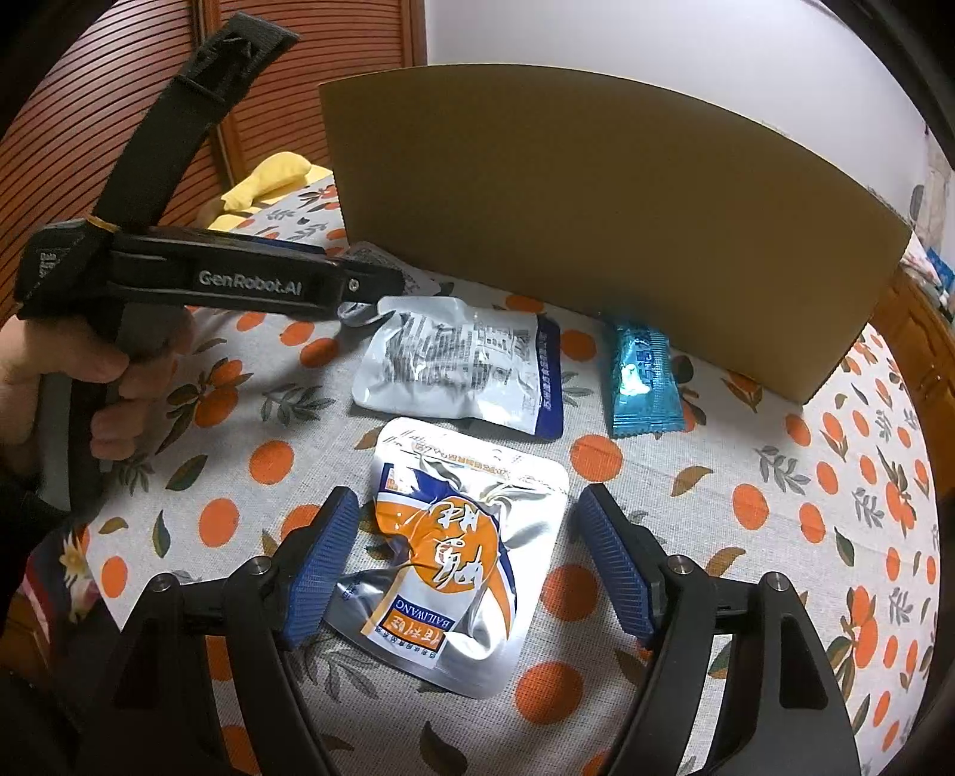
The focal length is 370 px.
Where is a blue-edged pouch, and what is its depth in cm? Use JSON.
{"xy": [466, 364], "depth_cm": 14.3}
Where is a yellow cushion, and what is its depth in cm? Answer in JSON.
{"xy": [268, 178], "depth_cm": 50.0}
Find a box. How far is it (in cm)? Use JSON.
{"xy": [597, 233], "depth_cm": 14.7}
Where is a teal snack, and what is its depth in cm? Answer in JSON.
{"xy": [645, 375], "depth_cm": 14.2}
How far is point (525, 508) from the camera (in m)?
0.116
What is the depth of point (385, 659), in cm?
8.5
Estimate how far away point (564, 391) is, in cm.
15.5
